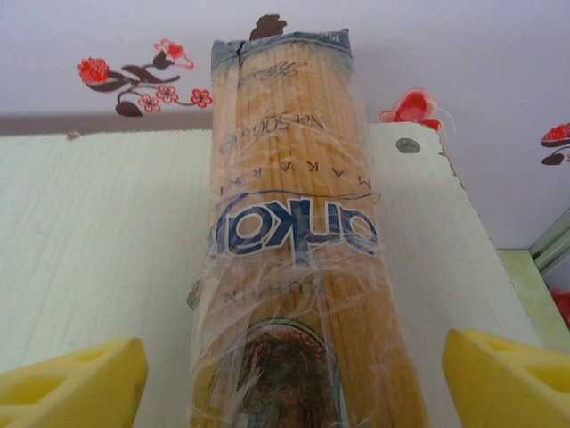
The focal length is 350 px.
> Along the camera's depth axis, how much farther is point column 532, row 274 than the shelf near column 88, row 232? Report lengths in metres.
By about 0.380 m.
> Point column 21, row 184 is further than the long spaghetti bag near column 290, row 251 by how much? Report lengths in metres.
Estimated 0.061 m.
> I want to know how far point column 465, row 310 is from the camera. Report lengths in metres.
The camera is 0.125 m from point column 465, row 310.
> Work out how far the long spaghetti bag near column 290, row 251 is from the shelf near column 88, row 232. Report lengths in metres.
It comes to 0.095 m.
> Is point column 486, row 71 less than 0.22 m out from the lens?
no
